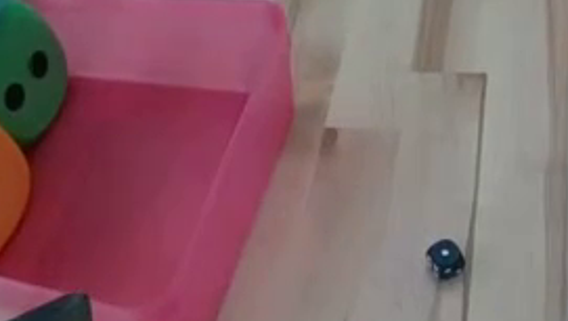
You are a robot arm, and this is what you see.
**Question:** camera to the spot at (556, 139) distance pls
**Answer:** 0.357 m

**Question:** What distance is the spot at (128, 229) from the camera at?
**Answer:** 0.378 m

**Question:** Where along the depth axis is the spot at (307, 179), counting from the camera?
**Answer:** 0.375 m

